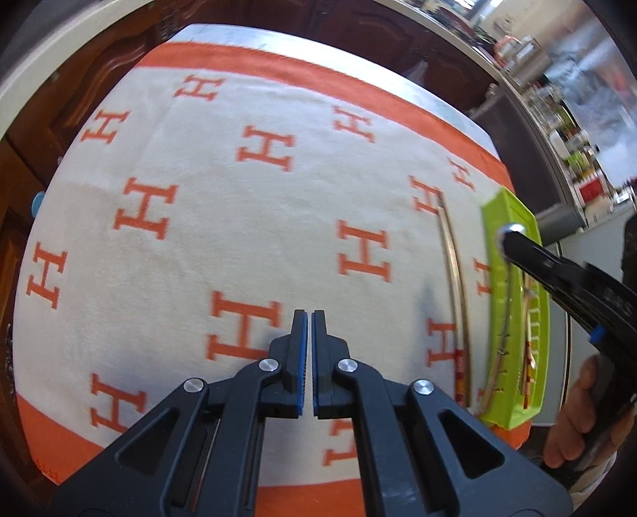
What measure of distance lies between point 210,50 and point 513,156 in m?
0.95

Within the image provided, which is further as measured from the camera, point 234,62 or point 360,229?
point 234,62

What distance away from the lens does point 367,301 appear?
0.18m

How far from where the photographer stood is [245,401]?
5.7 centimetres

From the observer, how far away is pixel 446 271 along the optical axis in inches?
8.60

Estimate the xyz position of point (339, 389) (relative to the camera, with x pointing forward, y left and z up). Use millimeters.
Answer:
(69, -9, -44)

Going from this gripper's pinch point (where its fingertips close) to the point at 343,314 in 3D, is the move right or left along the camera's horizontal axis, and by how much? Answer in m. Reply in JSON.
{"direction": "right", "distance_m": 0.023}

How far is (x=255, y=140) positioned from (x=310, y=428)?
232 mm

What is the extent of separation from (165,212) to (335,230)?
0.424 feet

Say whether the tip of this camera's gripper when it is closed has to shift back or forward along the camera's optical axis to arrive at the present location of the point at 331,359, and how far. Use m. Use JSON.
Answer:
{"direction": "back", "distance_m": 0.048}

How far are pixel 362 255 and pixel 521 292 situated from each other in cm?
18.9

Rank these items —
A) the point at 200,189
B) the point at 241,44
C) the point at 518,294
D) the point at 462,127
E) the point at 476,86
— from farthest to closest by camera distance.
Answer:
the point at 476,86 → the point at 462,127 → the point at 241,44 → the point at 518,294 → the point at 200,189

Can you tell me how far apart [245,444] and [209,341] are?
0.11 m

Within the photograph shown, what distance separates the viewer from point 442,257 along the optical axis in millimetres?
222

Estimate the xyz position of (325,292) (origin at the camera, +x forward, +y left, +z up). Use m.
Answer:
(0.173, -0.009, -0.030)

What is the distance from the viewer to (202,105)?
0.19 metres

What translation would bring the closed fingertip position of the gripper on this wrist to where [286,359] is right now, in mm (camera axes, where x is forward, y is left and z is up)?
(-50, 9, -4)

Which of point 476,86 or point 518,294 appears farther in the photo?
point 476,86

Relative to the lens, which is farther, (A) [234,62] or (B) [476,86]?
(B) [476,86]

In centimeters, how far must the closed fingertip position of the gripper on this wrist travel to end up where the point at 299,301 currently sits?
3.5

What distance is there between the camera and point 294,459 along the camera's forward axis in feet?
0.41

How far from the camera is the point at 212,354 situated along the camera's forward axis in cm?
13.5

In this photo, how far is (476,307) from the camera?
0.22 meters

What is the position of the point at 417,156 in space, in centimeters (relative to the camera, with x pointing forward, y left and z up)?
(26.2, -12.8, 11.4)

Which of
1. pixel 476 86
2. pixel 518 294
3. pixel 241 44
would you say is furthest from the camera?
pixel 476 86

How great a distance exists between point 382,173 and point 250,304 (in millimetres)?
173

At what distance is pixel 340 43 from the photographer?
2.090 ft
